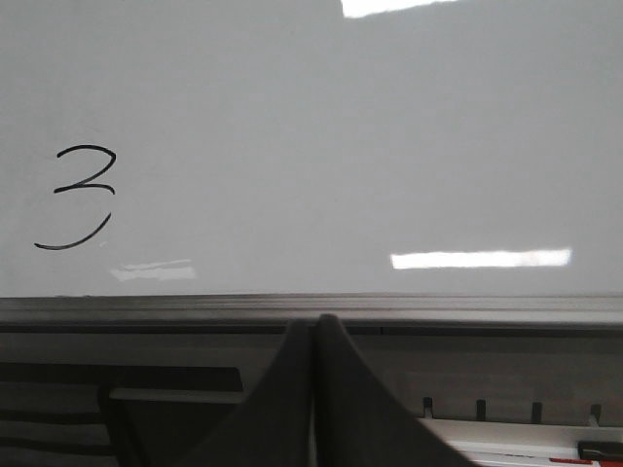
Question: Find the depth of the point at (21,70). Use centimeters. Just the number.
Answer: 40.2

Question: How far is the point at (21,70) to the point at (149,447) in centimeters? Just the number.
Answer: 36.2

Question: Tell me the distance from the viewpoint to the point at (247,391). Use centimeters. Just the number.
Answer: 40.4

